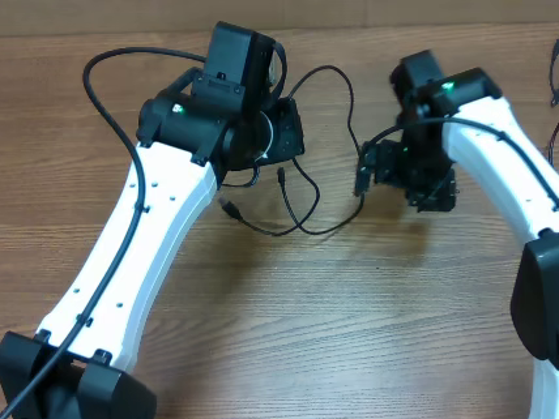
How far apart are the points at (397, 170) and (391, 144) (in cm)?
4.3
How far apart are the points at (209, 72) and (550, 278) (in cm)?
34.6
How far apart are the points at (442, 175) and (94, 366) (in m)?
0.535
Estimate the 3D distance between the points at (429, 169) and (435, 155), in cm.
3.7
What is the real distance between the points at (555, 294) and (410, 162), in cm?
30.0
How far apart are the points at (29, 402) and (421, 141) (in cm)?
46.4
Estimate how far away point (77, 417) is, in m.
0.452
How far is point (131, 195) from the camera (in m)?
0.467
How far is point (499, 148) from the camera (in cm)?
56.3
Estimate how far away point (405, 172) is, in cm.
76.5
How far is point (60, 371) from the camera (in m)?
0.474
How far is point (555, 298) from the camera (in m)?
0.492
